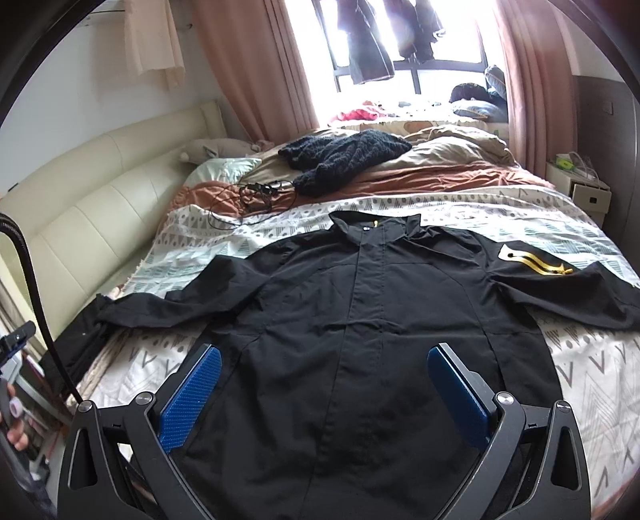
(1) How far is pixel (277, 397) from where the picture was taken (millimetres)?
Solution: Its depth is about 286 millimetres.
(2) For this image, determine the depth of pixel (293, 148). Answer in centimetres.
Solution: 110.1 centimetres or so.
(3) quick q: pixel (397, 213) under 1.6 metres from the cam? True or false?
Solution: True.
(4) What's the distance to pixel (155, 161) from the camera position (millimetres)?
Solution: It's roughly 1010 millimetres from the lens.
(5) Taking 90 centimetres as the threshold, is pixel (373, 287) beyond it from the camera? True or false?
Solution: False.
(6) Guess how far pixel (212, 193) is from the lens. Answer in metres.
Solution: 0.925 metres from the camera.
